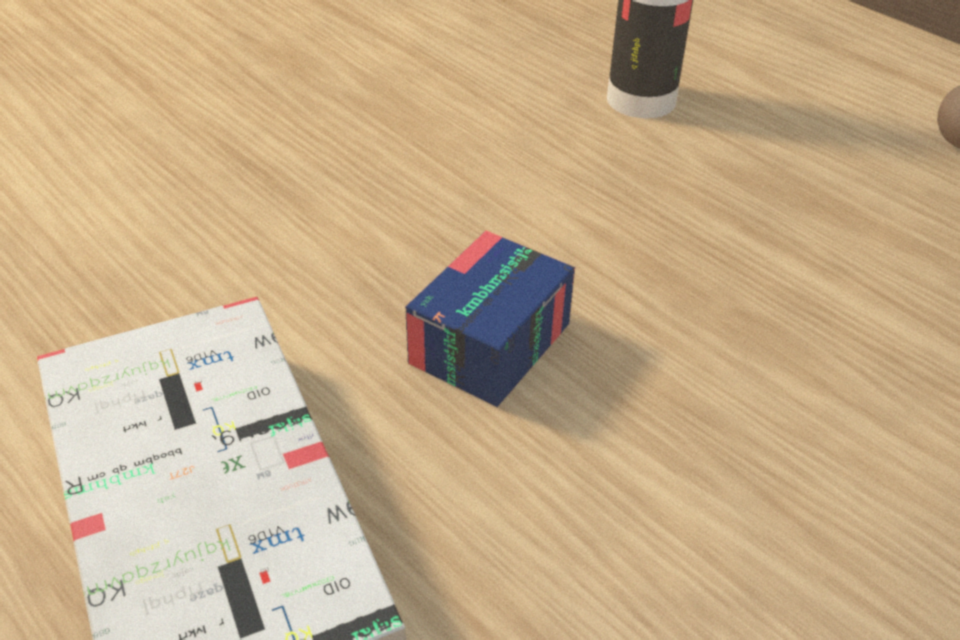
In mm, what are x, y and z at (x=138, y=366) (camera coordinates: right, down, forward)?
(-142, 19, 423)

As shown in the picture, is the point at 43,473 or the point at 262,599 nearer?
the point at 262,599

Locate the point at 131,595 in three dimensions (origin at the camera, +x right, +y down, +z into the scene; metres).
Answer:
(-0.118, 0.093, 0.344)

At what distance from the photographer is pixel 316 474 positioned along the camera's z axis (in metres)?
0.383

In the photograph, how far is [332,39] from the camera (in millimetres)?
706

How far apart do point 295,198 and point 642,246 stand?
19.4cm

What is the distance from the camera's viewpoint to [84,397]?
0.409 metres

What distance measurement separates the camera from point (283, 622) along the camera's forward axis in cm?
33.8

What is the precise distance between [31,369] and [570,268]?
0.833 ft

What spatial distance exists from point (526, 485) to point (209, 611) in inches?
5.61

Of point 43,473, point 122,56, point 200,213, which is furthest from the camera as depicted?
point 122,56

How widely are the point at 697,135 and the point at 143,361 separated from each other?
0.363m

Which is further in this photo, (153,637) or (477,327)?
(477,327)

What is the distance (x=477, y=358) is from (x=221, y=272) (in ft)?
0.522

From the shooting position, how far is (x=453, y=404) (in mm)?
459

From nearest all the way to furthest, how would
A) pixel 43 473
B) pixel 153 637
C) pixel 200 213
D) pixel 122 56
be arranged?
pixel 153 637 → pixel 43 473 → pixel 200 213 → pixel 122 56

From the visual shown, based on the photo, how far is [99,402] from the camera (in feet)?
1.337

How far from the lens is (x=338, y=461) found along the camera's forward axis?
434mm

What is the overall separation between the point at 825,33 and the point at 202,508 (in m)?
0.565

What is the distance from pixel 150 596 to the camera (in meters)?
0.344

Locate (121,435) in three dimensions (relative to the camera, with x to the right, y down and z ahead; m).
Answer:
(-0.139, 0.045, 0.395)

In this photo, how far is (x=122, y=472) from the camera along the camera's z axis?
382 millimetres

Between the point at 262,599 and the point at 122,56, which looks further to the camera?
the point at 122,56
